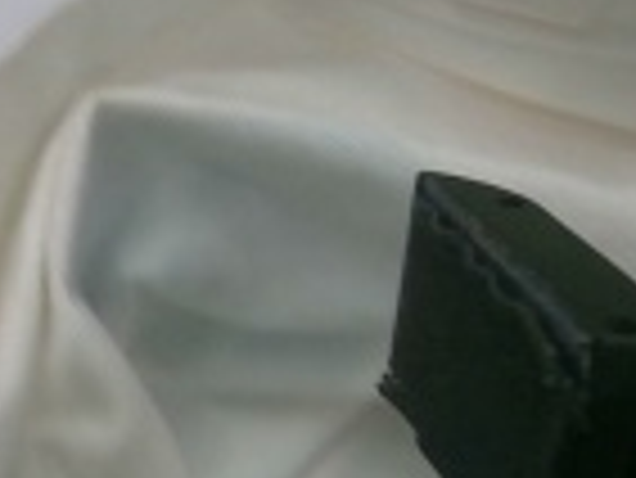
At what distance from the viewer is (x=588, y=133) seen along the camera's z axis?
0.611 feet

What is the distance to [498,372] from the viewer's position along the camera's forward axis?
9.5 centimetres

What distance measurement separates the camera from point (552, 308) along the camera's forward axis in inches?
3.48

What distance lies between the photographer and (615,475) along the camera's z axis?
8.7 centimetres

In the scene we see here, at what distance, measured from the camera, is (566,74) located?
183mm
